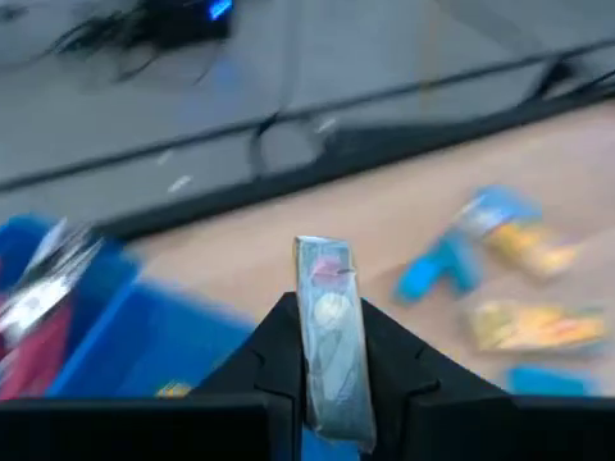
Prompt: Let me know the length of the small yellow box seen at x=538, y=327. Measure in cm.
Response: 11.1 centimeters

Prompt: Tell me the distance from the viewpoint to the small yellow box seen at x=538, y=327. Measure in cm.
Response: 32.3 centimeters

